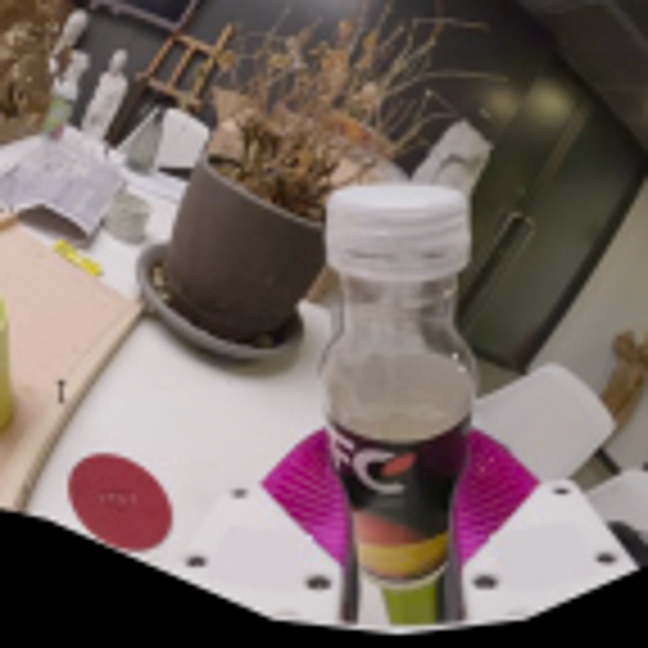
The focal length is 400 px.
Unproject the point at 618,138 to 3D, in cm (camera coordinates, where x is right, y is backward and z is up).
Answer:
(269.1, -261.9, 169.6)

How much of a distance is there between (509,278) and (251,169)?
3.190 m

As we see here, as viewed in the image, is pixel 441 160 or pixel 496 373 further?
pixel 496 373

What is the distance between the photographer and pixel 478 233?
296.6 cm

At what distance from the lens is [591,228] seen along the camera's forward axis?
3.047 metres

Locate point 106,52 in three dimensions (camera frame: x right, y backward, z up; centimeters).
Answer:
(-163.0, -188.3, 172.0)

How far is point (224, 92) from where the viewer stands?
30.04 inches

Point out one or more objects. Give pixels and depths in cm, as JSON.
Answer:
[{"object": "white-capped bottle", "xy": [396, 360], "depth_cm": 9.6}, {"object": "white bench", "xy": [233, 428], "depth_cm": 41.1}, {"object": "potted plant", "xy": [265, 210], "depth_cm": 42.3}]

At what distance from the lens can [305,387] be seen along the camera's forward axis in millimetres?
546

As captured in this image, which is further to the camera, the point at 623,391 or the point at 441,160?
the point at 623,391

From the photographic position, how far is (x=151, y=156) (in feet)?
2.899

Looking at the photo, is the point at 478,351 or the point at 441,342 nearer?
the point at 441,342

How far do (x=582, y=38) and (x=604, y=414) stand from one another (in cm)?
271.0

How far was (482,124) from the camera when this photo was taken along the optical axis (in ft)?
7.769

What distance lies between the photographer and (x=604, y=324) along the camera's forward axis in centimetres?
308.4

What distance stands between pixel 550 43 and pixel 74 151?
10.384ft

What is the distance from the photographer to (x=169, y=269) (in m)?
0.507

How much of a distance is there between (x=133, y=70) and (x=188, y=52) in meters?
0.428
